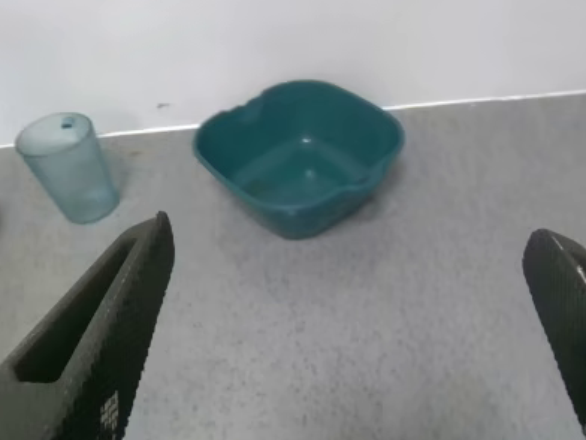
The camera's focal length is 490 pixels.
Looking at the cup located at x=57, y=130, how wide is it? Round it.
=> Approximately 8 centimeters.
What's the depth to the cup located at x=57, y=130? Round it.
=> It's roughly 57 centimeters from the lens.
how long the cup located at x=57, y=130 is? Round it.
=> Best guess, 13 centimeters.
